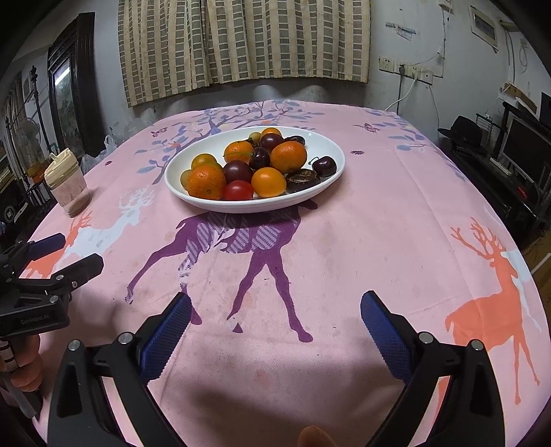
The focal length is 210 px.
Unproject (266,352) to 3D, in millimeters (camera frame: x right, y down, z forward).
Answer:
(-7, 81, 129)

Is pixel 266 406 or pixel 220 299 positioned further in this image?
pixel 220 299

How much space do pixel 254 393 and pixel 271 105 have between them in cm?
70.5

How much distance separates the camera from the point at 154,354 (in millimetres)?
63

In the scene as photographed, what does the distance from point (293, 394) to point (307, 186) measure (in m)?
0.20

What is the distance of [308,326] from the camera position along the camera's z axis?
142 millimetres

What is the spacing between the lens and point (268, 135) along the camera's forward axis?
1.005 ft

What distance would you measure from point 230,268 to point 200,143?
26.6 cm

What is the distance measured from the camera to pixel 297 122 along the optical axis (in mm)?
480

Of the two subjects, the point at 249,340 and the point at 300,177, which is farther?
the point at 300,177

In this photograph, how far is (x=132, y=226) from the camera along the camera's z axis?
0.24 metres

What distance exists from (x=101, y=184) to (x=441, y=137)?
62.54 inches

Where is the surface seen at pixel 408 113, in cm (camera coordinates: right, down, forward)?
(74.6, -68.7, 88.5)

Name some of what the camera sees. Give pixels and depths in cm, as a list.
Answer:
- pink deer-printed cloth [344,248]: 19.3 cm
- white oval plate [330,144]: 30.5 cm
- cherry [324,166]: 24.2 cm
- red tomato [238,190]: 21.6 cm

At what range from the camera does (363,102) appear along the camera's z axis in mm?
919

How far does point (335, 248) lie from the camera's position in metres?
0.19

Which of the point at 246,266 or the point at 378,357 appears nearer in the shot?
the point at 378,357

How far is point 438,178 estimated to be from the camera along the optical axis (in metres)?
0.27
